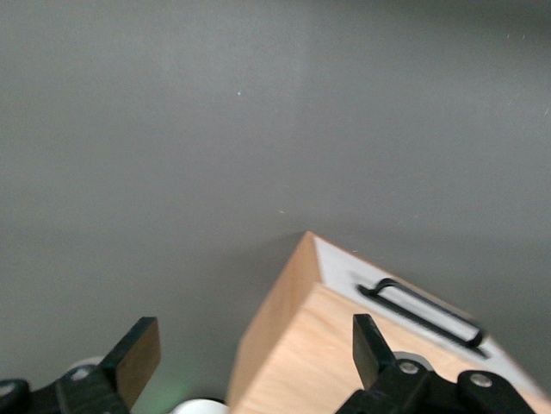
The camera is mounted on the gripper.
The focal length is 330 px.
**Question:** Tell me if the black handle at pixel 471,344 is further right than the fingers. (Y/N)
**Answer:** Y

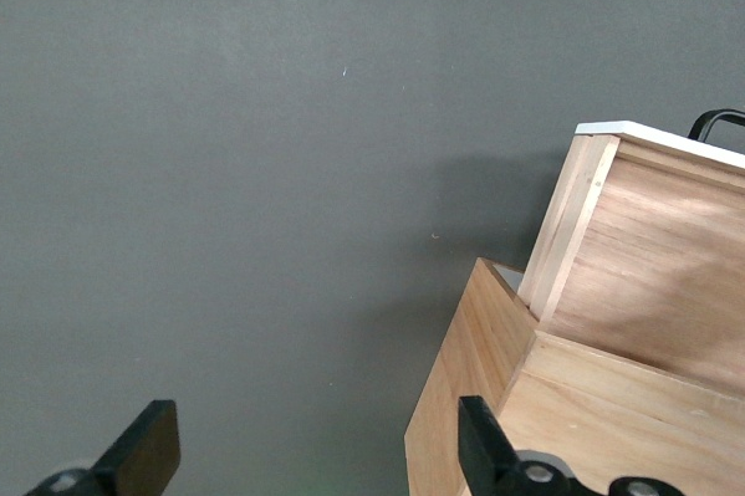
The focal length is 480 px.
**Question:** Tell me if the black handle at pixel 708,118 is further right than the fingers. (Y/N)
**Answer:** Y

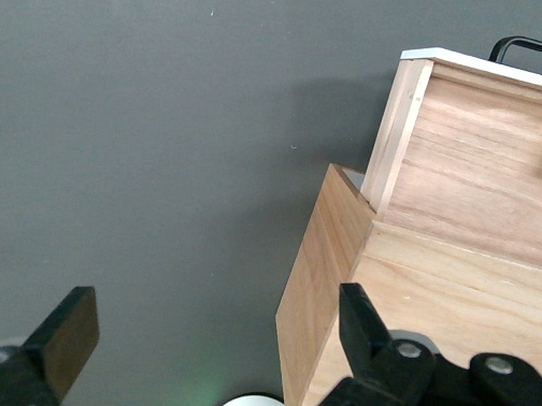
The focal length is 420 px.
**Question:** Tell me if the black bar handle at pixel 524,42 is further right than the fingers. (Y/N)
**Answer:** Y

